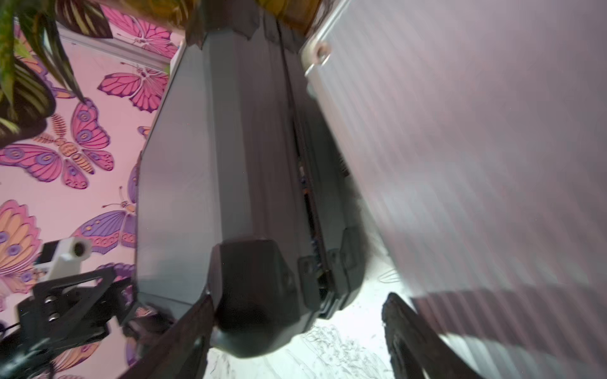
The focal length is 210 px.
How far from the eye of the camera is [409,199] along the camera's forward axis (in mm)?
91

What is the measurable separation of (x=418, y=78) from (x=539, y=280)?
0.251 feet

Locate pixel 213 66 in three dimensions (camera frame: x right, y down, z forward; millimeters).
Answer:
(-50, -67, 128)

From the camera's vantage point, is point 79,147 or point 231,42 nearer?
point 231,42

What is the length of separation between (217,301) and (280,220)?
1.81 inches

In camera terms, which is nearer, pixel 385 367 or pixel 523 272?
pixel 523 272

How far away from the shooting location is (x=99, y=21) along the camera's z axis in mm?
219

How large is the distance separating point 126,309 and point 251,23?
1.362 feet

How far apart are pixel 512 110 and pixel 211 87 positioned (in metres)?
0.138

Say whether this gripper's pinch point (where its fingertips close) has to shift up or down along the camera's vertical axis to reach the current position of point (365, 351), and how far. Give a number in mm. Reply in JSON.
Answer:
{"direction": "down", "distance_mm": 70}

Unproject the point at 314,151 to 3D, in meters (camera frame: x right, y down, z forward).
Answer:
(0.012, -0.022, 0.148)

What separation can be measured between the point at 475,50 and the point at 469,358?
103 mm

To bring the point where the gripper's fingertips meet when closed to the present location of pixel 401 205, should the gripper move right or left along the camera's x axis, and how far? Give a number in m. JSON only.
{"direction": "right", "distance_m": 0.044}

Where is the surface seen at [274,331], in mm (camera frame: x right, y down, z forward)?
(-11, 63, 98)

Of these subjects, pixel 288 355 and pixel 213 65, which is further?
pixel 288 355

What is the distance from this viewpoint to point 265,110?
0.129 meters

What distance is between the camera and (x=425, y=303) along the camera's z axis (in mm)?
86

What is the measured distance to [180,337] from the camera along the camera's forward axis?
7.1cm

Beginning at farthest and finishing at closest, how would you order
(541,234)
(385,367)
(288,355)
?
(288,355), (385,367), (541,234)

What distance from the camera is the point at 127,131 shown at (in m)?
0.606

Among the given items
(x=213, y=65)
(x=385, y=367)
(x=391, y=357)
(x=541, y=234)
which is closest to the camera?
(x=541, y=234)

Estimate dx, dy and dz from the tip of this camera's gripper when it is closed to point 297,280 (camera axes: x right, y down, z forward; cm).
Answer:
(-0.1, -0.4, 1.7)

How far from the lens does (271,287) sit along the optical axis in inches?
3.97

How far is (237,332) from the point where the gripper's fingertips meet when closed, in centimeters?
3.0

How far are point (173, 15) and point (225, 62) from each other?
10.3 centimetres

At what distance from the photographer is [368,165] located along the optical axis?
0.105 m

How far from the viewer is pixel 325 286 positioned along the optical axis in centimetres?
12.8
